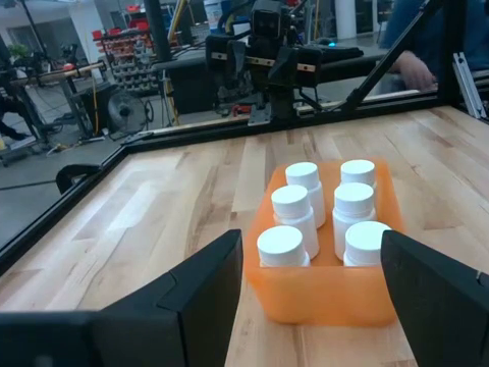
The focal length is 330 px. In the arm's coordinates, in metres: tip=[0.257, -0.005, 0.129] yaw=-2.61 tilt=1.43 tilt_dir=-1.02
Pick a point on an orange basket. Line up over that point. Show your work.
Orange basket: pixel (328, 294)
Going straight down, the gripper lands: below the image
Offset right in the image ~ 0.007 m
Offset up in the image ~ 0.100 m
Image right, in the arm's axes = (cos(yaw), sin(yaw)) = (cos(-2.61), sin(-2.61)) = (-0.862, -0.507)
Image up, in the arm's axes = (-sin(yaw), cos(yaw)) = (0.507, -0.862)
Move = offset right * image right + offset up * image up = 0.007 * (-0.862, -0.507) + 0.100 * (0.507, -0.862) = (0.045, -0.090) m
Goal = tip + move = (0.257, -0.005) + (0.045, -0.090) = (0.302, -0.095) m
Length of the move = sqrt(0.045**2 + (-0.090)**2) = 0.101 m
Lined up already (within 0.02 m)? 0.101 >= 0.02, so no
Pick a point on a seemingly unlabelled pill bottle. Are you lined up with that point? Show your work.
Seemingly unlabelled pill bottle: pixel (354, 210)
Going straight down, the gripper lands: below the image
Offset right in the image ~ 0.039 m
Offset up in the image ~ 0.161 m
Image right, in the arm's axes = (cos(yaw), sin(yaw)) = (cos(-2.61), sin(-2.61)) = (-0.862, -0.507)
Image up, in the arm's axes = (-sin(yaw), cos(yaw)) = (0.507, -0.862)
Move = offset right * image right + offset up * image up = 0.039 * (-0.862, -0.507) + 0.161 * (0.507, -0.862) = (0.048, -0.159) m
Goal = tip + move = (0.257, -0.005) + (0.048, -0.159) = (0.305, -0.164) m
Length of the move = sqrt(0.048**2 + (-0.159)**2) = 0.166 m
Lined up (within 0.02 m)? 0.166 >= 0.02, so no
